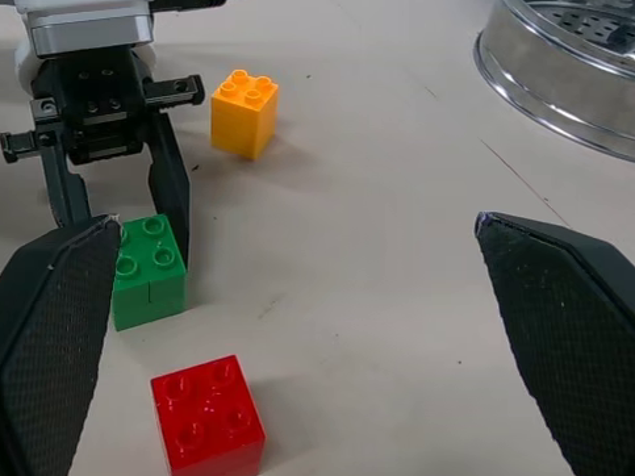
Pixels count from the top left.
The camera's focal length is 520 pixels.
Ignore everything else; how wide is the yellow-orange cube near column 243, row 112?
~0.038 metres.
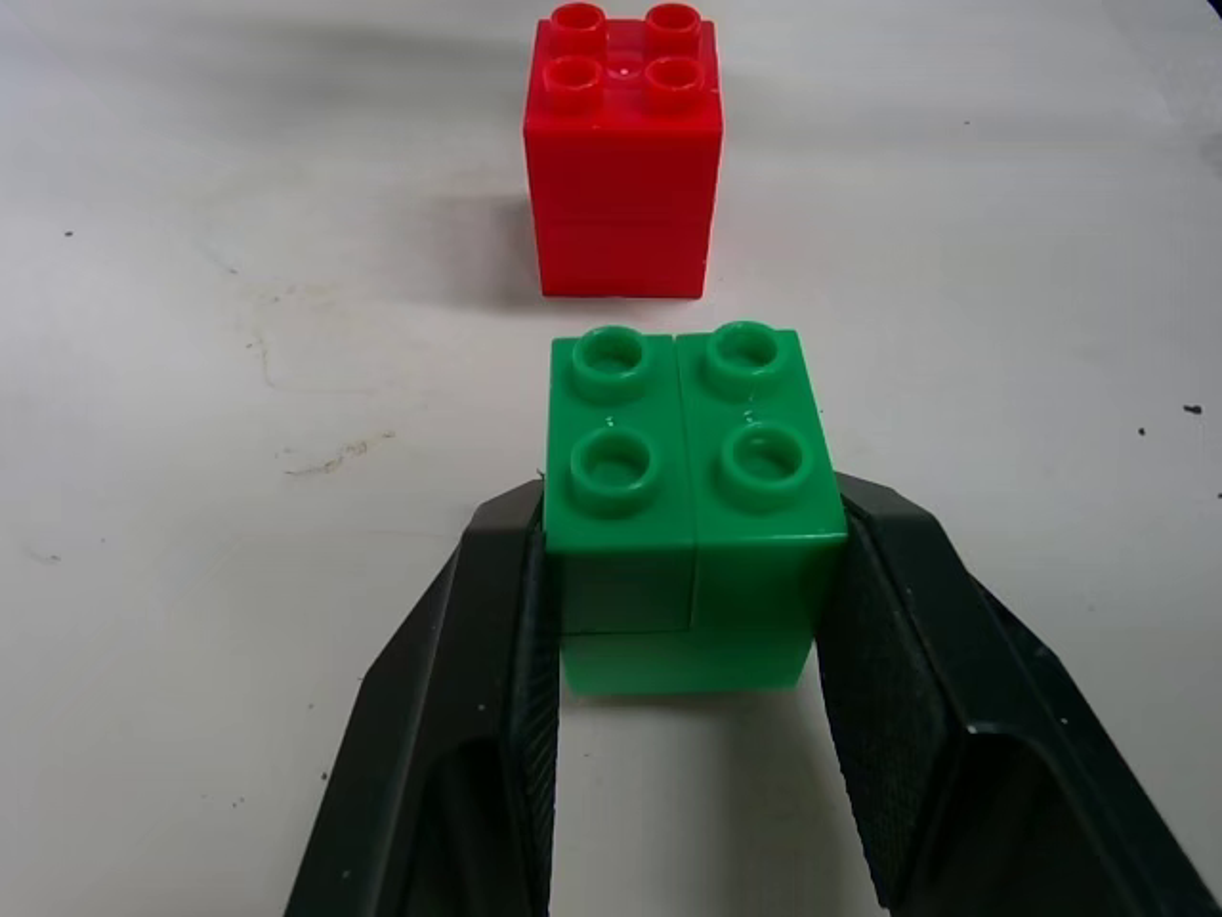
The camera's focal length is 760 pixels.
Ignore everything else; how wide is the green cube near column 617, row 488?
~0.015 metres.
